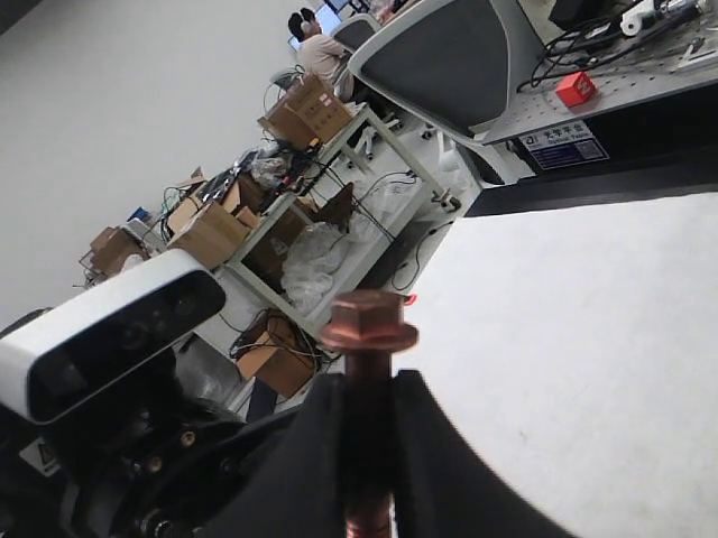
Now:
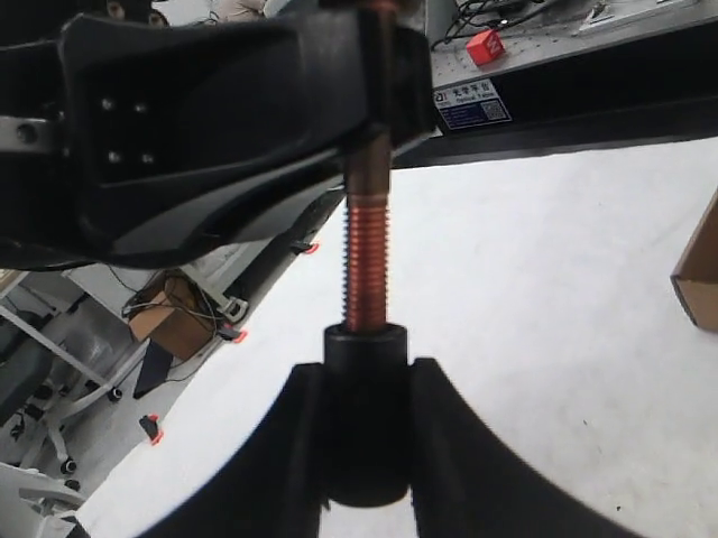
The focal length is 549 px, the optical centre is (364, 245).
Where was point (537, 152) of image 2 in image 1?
[643, 196]
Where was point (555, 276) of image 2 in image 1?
[676, 333]
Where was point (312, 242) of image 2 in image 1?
[410, 293]
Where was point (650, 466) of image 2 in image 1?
out of view
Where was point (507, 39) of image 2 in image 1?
[598, 78]
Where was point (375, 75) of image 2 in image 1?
moved
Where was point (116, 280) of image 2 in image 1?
[222, 322]
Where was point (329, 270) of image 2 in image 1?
[431, 323]
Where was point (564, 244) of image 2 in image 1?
[683, 298]
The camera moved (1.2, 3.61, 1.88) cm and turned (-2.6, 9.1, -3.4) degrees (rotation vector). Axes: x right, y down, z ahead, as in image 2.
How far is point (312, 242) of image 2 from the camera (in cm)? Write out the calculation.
Same point in image 1: (410, 293)
Lens distortion: small
Without the rotation = (410, 293) rotated by (2.6, -9.1, 3.4) degrees = (320, 268)
Disparity in y = 268 - 242 = 26 px
Pixels from centre = 268 - 245 = 23 px
Depth = (focal length · move down - pixels from centre · move ahead) / disparity = (549 · 3.61 - 23 · 1.88) / 26 = (1981.89 - 43.24) / 26 = 1938.65 / 26 = 74.6 cm
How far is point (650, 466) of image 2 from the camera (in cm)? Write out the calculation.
Same point in image 1: out of view, so can't triangulate
Estimated depth ≈ 31.9 cm
